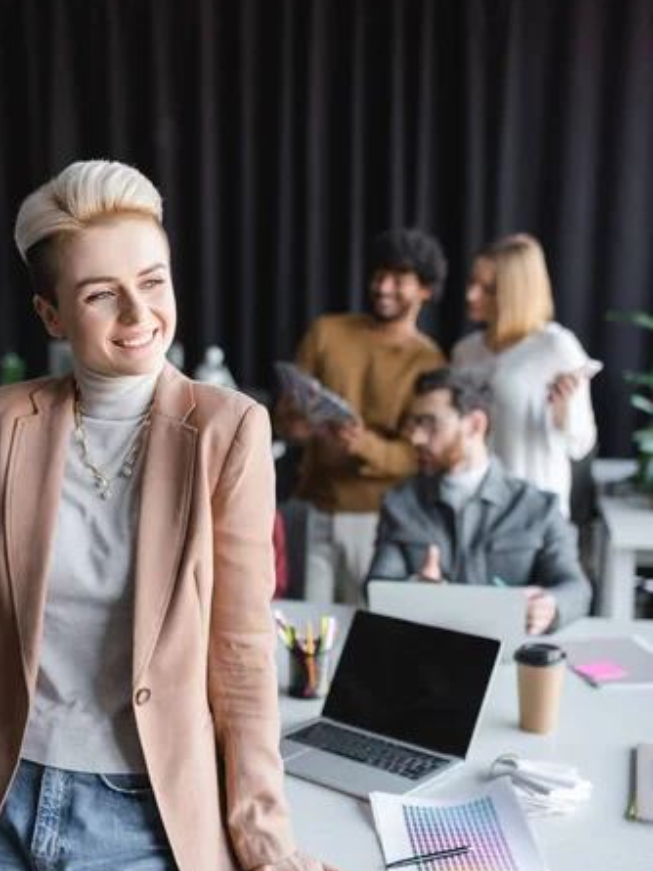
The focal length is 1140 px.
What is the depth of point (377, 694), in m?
1.704
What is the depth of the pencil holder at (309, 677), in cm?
193.3
